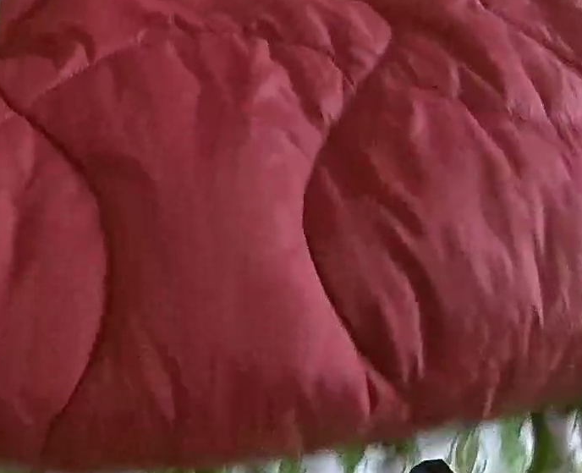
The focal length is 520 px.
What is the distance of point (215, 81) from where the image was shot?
18.3cm

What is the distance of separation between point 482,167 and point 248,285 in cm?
9.0

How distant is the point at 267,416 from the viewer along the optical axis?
143 millimetres

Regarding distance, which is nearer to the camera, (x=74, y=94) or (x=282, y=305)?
(x=282, y=305)

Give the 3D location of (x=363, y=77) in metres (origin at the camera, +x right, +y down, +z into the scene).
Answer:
(0.029, -0.061, 0.194)

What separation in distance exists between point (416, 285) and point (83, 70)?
0.15 m

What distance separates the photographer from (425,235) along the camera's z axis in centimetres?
15.4

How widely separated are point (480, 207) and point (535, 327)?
0.04 metres

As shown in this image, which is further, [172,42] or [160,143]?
[172,42]

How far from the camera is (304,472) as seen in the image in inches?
7.22

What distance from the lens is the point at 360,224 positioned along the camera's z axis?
0.15 metres

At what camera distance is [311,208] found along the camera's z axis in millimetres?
157

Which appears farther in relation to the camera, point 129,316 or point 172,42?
point 172,42

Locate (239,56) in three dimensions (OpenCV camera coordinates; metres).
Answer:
(-0.017, -0.070, 0.195)

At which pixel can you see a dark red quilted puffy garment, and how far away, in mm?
[293,201], 158 mm

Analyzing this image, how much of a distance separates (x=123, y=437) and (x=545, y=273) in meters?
0.14

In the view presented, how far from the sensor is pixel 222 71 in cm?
18.8

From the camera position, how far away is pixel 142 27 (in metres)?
0.21
